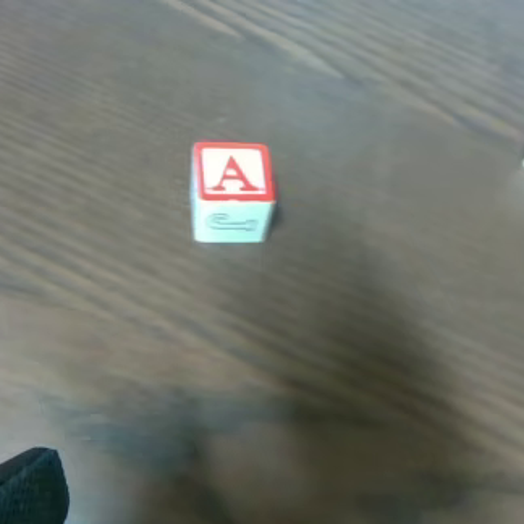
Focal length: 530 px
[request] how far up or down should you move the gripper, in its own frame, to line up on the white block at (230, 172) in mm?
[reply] 23 mm up
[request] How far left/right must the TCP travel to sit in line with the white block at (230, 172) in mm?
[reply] 28 mm to the left
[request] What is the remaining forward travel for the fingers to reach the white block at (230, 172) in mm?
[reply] 137 mm
